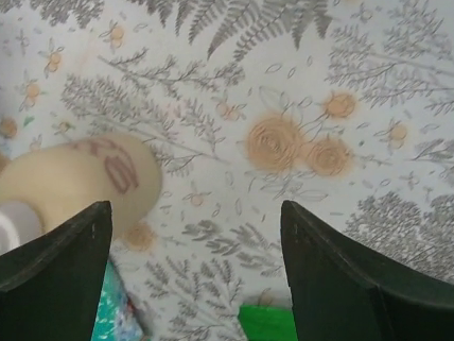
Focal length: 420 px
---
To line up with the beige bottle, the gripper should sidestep left.
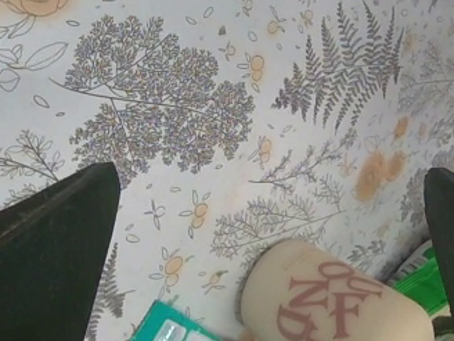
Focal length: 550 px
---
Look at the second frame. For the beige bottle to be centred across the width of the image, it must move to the left.
